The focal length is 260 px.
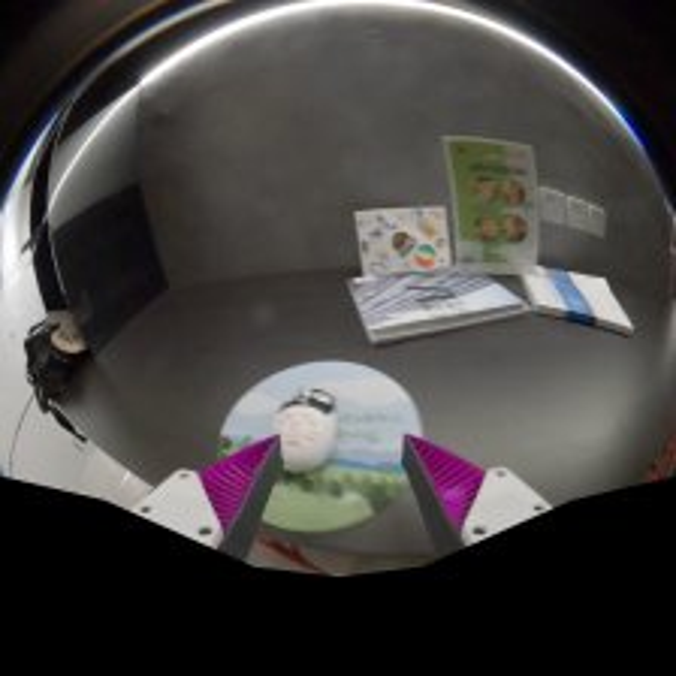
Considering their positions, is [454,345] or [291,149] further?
[291,149]

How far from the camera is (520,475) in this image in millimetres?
177

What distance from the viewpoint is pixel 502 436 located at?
220mm

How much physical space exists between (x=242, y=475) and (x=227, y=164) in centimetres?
72.2

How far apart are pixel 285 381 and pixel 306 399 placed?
8.2cm

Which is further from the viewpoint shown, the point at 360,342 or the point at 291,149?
the point at 291,149

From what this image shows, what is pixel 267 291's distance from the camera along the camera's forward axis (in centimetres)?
61.4

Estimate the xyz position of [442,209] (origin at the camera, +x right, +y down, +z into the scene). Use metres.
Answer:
(0.238, -0.293, 0.524)

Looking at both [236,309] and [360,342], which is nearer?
[360,342]

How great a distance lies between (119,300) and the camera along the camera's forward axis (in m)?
0.681

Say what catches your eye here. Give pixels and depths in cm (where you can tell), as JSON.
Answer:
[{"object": "white card", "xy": [580, 297]}, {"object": "mouse", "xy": [309, 433], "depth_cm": 22.4}]

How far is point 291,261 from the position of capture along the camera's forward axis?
2.227ft

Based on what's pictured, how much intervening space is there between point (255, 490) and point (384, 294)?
42.8 cm

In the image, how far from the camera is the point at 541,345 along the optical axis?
31.8cm

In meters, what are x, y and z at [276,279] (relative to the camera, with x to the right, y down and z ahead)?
(-0.164, -0.153, 0.671)

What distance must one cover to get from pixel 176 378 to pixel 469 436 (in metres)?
0.429

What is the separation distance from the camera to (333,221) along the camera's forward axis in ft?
1.965

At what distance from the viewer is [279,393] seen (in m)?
0.321
